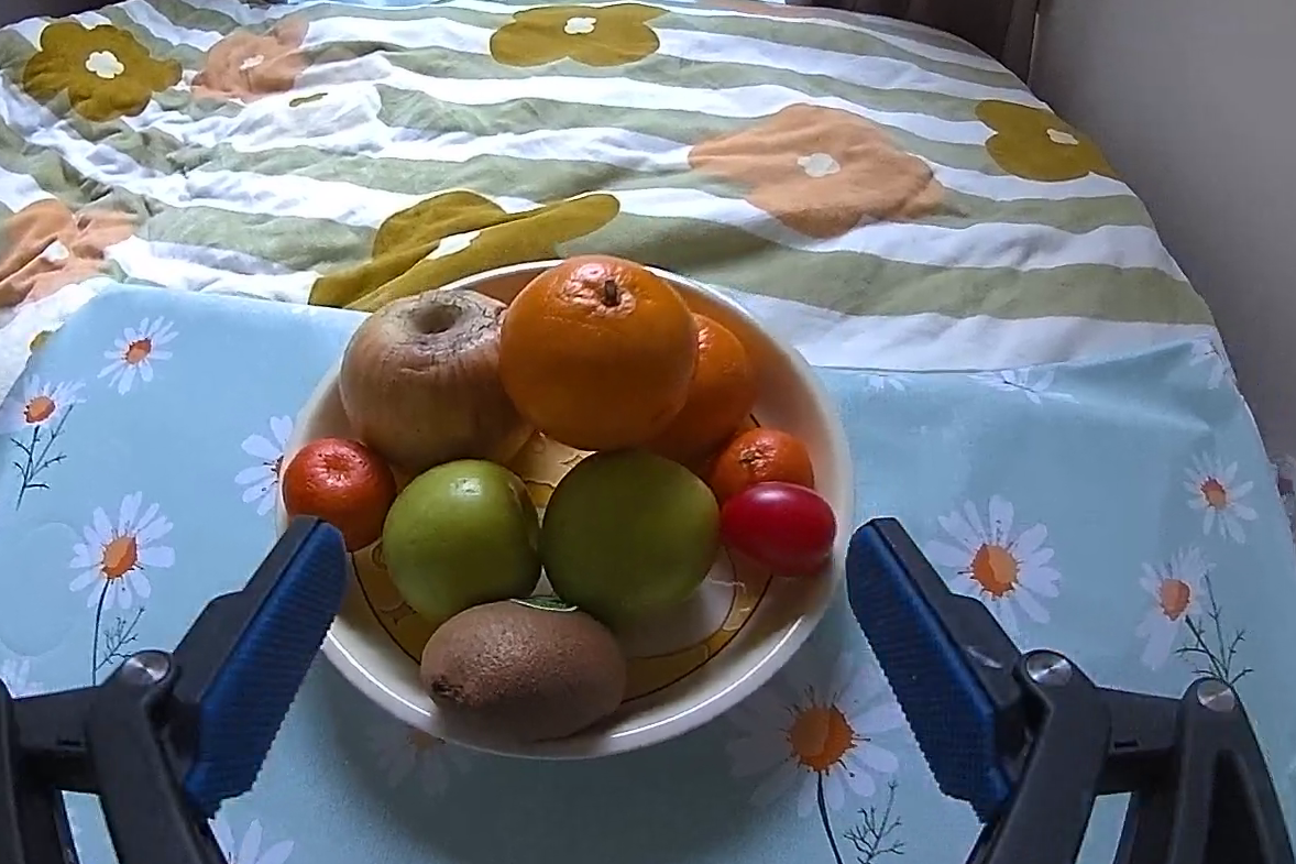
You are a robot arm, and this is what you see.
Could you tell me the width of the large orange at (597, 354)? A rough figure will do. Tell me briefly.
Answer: Maybe 57 millimetres.
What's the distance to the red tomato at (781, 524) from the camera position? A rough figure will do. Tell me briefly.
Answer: Maybe 186 millimetres.
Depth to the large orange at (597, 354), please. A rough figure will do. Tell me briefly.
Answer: About 182 millimetres.
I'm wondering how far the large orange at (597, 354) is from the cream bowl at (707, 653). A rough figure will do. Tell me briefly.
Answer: I'd say 105 millimetres.
